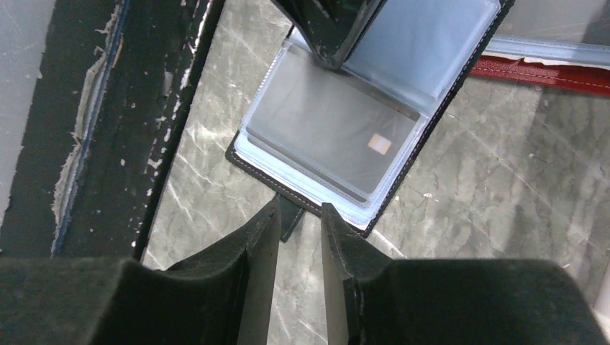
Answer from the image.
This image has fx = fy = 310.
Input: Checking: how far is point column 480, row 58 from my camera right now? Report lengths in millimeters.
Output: It's roughly 168 millimeters from the lens.
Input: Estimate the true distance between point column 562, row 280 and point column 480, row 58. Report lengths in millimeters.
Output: Somewhere around 167 millimeters.
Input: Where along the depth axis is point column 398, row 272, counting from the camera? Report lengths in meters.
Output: About 0.033 meters from the camera.
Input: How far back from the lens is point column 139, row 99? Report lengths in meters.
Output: The camera is 0.218 meters from point column 139, row 99.
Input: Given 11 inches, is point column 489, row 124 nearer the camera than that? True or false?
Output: True
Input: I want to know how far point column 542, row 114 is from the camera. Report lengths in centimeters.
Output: Around 16.8 centimeters.
